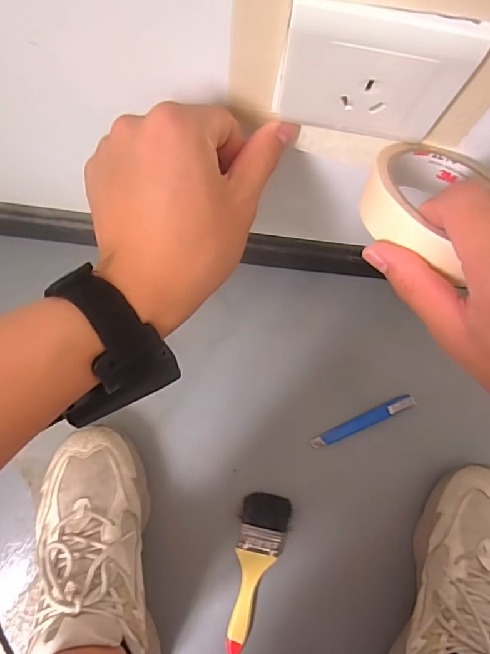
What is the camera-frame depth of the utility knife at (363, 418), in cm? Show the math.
Edges: (311, 445), (413, 398)
Actual size across the line of sight ~ 13.0 cm
Apparent size = sqrt((413 - 311)**2 + (445 - 398)**2) = 112 px
Focal length ~ 460 px
Distance from the camera = focal length * actual size / apparent size = 460 * 13.0 / 112 = 53.4 cm
